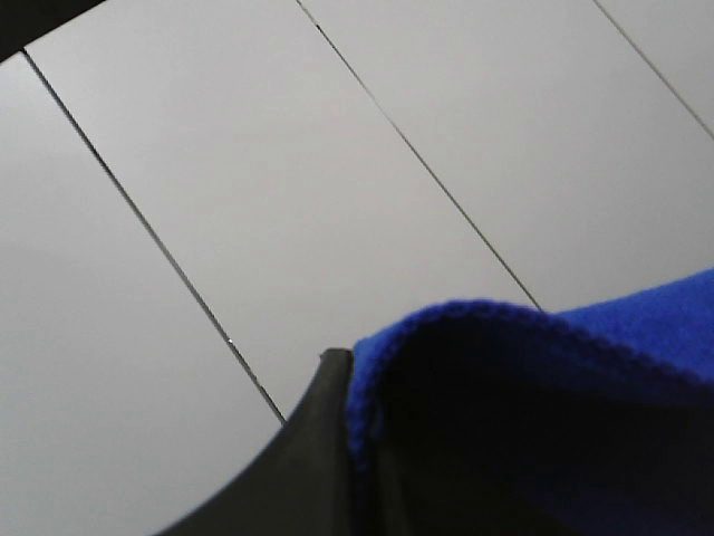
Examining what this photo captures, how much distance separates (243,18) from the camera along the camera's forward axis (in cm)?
53.6

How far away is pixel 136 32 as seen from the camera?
523mm

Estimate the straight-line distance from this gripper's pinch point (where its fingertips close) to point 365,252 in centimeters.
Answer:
38.1

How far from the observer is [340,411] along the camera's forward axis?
8.9cm

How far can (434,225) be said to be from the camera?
51.1 cm

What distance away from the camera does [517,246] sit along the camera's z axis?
510mm

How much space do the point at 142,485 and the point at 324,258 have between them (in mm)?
238

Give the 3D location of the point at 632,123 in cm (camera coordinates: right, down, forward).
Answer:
(27.1, -11.8, 54.3)

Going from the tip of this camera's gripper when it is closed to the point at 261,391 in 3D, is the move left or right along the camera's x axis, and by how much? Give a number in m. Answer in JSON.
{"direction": "left", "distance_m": 0.080}

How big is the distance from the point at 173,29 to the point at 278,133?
0.466 ft

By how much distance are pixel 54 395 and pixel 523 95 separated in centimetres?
50.2

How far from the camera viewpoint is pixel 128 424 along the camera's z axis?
461mm

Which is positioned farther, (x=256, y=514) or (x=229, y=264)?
(x=229, y=264)

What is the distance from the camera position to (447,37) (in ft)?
1.797

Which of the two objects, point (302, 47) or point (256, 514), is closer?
point (256, 514)

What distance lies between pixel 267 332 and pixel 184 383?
0.263 feet

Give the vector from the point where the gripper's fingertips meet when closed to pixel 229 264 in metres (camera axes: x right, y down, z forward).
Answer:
(-0.112, -0.014, 0.370)

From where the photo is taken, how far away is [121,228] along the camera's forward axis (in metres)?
0.490

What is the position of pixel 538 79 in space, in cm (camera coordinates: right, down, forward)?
(18.1, -16.1, 54.6)

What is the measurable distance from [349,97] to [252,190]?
0.426ft

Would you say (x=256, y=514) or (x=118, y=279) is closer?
(x=256, y=514)

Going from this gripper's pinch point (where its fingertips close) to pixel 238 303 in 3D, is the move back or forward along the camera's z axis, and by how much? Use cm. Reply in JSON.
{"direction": "forward", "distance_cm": 36.4}

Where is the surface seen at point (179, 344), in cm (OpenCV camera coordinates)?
(-15.1, 8.7, 47.6)

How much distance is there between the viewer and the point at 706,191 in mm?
535

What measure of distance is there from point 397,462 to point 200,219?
0.448 meters
